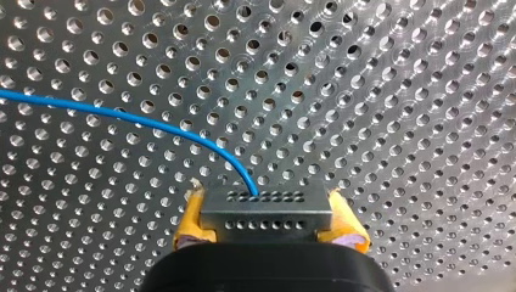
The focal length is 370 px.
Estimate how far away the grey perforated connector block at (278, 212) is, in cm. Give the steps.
True span ≈ 4.0 cm
Endpoints: (200, 216), (331, 210)
Span in the image = sqrt((331 - 200)^2 + (216 - 210)^2) = 131 px
Depth = focal length * true span / span in the image = 370 * 4.0 / 131 = 11.3 cm
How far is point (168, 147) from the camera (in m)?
0.266
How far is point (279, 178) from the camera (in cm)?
28.1
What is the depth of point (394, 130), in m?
0.262
